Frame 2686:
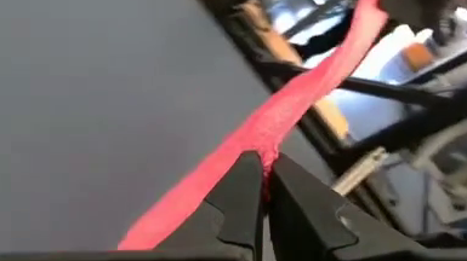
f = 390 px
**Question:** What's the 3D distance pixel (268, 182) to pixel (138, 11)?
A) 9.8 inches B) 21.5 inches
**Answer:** B)

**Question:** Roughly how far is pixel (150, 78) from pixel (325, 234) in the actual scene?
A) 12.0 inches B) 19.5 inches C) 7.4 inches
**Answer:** B)

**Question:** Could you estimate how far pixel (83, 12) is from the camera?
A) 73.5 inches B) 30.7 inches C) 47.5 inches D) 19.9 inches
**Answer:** D)

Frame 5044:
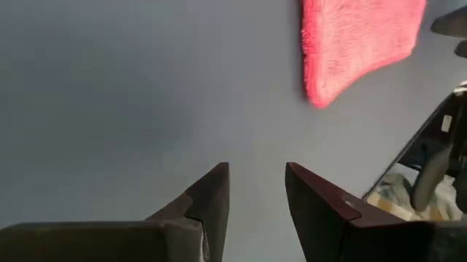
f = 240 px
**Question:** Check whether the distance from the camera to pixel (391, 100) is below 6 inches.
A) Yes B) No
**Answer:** B)

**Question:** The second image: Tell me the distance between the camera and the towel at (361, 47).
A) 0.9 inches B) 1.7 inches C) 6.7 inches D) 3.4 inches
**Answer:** C)

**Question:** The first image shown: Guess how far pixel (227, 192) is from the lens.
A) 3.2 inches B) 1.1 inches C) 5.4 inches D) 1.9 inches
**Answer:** A)

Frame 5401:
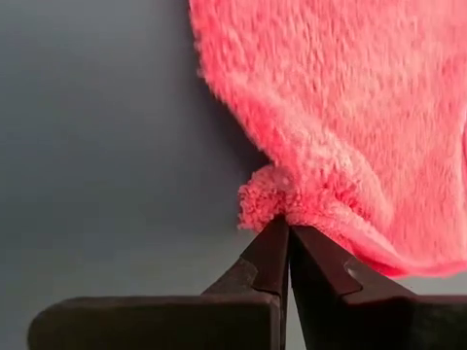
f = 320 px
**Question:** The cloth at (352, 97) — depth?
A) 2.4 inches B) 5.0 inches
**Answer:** B)

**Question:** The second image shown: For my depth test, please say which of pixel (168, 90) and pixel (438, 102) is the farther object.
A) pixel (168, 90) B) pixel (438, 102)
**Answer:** B)

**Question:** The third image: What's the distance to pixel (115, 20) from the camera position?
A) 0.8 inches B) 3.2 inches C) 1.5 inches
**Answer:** B)

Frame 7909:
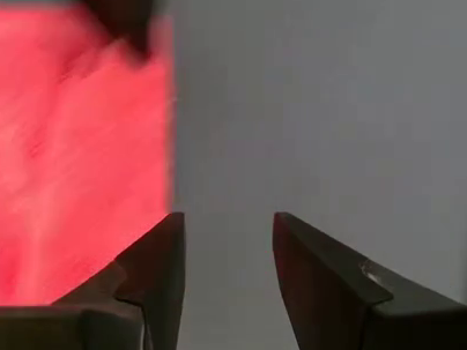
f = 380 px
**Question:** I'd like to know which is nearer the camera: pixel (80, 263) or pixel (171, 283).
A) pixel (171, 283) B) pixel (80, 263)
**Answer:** A)

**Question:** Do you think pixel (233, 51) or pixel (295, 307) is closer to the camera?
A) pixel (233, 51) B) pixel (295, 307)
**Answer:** B)

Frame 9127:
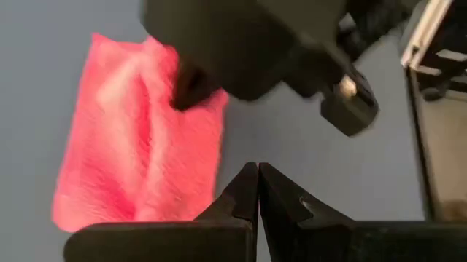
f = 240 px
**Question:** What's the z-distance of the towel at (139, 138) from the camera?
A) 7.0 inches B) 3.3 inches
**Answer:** A)

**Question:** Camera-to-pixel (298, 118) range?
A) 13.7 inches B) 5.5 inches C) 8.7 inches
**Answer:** C)

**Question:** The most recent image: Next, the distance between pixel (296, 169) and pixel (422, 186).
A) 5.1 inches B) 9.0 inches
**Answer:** A)

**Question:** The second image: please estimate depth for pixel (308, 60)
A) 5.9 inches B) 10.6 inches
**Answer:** A)

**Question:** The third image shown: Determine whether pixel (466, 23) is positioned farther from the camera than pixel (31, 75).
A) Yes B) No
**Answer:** A)

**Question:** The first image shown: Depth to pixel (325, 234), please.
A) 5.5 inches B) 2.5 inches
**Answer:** B)

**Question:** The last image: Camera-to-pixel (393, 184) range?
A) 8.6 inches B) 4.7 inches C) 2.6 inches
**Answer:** A)

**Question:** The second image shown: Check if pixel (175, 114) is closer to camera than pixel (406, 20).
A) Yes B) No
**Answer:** A)

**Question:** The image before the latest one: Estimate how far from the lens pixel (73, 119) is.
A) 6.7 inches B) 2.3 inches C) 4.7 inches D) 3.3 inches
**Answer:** A)

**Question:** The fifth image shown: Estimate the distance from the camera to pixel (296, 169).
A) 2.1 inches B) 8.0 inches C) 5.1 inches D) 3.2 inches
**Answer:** B)

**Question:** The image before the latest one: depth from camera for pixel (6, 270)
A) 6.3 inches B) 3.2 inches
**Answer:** A)

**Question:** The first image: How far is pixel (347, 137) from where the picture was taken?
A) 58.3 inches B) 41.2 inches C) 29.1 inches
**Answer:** C)

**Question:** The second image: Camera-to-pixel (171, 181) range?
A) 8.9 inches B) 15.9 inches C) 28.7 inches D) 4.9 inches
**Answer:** D)

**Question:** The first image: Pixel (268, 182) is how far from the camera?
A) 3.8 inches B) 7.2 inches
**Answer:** A)

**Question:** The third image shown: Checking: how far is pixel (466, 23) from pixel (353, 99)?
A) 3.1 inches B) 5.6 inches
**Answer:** A)

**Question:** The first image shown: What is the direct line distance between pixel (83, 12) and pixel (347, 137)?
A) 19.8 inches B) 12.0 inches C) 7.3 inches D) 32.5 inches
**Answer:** A)

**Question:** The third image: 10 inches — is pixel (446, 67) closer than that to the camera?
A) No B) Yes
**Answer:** B)

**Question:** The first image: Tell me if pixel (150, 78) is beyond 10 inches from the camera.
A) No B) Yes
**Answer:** B)

